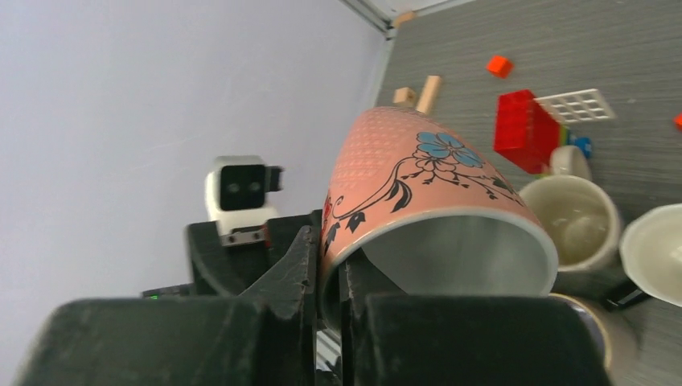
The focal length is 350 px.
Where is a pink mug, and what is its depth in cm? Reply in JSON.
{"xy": [425, 207], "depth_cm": 9.8}
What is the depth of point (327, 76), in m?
0.81
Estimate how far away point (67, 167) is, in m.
0.55
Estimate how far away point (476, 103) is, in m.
0.59
